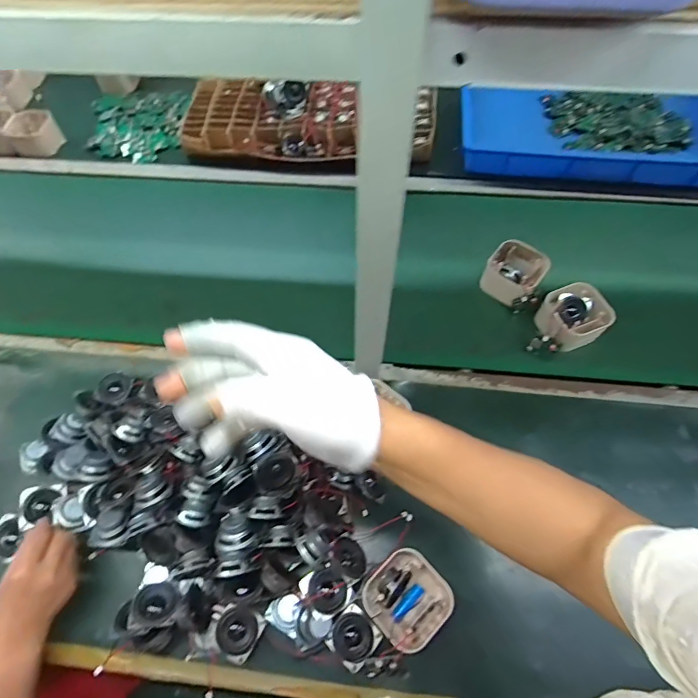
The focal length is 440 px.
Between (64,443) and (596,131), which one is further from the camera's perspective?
(596,131)

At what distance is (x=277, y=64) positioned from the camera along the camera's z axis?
0.307 meters

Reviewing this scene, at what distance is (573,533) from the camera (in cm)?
34.2

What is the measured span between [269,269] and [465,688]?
80.7 centimetres

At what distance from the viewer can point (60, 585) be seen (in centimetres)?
51.8

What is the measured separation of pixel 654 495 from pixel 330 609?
1.567 feet

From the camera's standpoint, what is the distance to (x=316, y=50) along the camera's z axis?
295mm

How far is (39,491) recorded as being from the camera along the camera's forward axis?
604 mm

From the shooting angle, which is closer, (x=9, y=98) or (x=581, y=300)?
(x=581, y=300)

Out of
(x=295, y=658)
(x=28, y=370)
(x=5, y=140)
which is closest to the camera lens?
(x=295, y=658)

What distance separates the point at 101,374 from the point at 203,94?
66.8 centimetres

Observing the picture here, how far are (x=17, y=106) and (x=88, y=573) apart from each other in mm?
1064

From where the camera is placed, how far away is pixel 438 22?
10.81 inches

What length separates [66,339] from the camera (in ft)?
2.428

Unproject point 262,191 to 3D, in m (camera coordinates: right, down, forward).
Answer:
(-0.186, -0.337, 0.927)

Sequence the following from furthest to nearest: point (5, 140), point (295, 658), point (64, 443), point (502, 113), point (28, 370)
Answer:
point (502, 113) → point (5, 140) → point (28, 370) → point (64, 443) → point (295, 658)

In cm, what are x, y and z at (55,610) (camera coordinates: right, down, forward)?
(-34.3, 30.5, 51.6)

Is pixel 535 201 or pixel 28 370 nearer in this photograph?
pixel 28 370

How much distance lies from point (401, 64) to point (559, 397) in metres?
0.561

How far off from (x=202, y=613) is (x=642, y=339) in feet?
3.174

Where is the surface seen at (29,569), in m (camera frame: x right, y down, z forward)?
(-0.371, 0.255, 0.510)

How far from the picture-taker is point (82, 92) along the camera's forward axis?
1.034 m

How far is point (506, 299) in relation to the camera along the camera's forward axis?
76.7 centimetres
